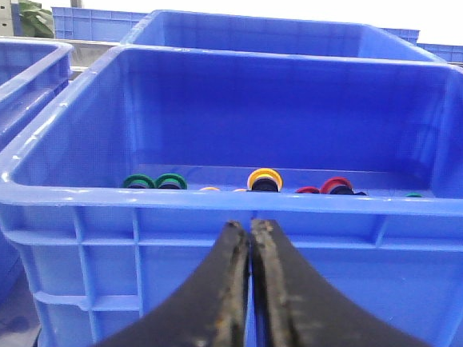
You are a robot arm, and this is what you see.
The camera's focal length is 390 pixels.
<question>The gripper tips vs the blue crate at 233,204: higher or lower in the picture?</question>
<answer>lower</answer>
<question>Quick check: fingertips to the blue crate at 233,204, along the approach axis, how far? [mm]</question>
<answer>84 millimeters</answer>
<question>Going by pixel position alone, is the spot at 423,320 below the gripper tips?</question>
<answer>yes</answer>
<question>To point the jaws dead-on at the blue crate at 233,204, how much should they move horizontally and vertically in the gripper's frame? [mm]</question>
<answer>left by 6 millimeters and down by 21 millimeters</answer>
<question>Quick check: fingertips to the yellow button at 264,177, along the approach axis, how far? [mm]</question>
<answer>297 millimeters</answer>
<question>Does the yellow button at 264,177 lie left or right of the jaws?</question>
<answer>right</answer>
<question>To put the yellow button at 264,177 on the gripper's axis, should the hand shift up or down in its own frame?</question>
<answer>down</answer>
